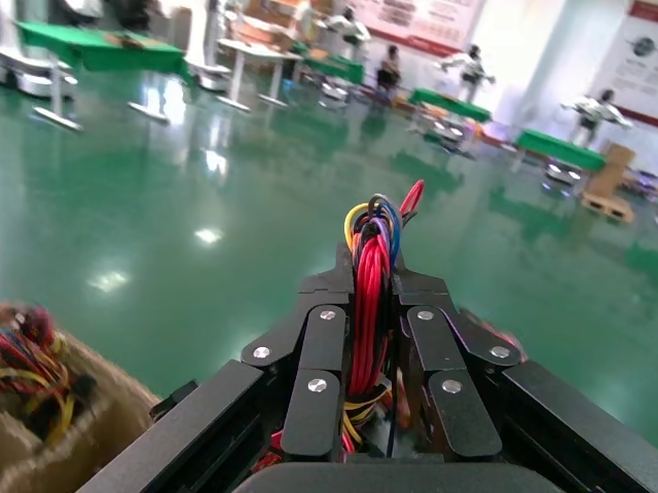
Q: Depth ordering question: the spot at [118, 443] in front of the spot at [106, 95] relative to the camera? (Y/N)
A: Y
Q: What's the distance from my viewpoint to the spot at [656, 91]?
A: Roughly 18.1 ft from the viewpoint.
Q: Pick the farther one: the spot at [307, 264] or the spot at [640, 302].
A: Looks like the spot at [640, 302].
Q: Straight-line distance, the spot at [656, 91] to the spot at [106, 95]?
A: Roughly 20.8 ft in a straight line.
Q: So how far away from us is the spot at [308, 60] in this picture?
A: That's 19.7 ft.
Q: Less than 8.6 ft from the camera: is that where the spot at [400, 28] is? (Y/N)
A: N
